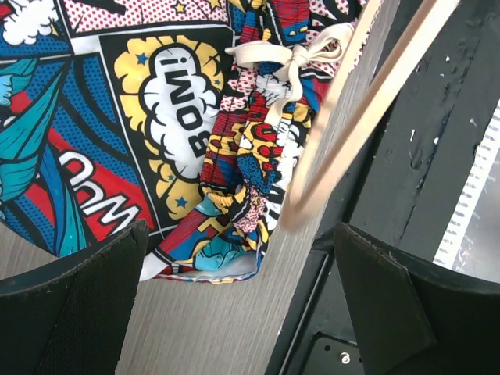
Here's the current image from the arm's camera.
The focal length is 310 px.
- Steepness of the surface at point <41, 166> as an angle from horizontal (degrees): 25°
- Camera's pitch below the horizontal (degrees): 85°
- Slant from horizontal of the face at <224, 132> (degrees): 13°
